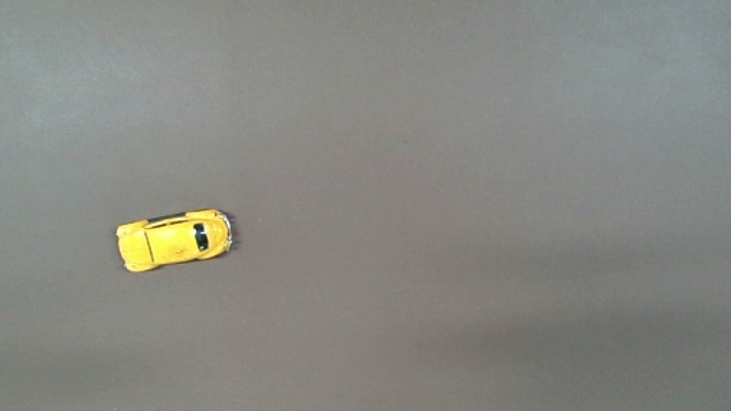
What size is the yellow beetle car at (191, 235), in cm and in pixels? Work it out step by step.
Actual span ≈ 10.5 cm
Edges: (120, 249), (231, 228)
Span in the image = √((231 - 120)² + (249 - 228)²) = 113 px
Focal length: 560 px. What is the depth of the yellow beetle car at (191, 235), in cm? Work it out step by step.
Distance = focal length · actual span / span in the image = 560 · 10.5 / 113 = 52.0 cm
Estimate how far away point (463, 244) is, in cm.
54.0
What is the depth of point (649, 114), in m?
0.511
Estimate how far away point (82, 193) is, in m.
0.536
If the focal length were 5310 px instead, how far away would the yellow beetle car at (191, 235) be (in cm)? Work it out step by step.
Distance = focal length · actual span / span in the image = 5310 · 10.5 / 113 = 493.4 cm
